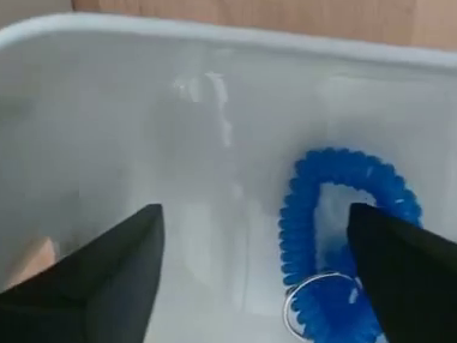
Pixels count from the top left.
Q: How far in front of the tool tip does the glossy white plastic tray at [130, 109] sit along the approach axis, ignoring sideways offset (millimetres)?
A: 9 mm
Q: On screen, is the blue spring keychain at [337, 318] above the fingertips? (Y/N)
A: N
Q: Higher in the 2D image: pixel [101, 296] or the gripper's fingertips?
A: the gripper's fingertips
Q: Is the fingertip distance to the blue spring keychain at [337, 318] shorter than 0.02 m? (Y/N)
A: N
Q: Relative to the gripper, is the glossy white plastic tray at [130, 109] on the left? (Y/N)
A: Y
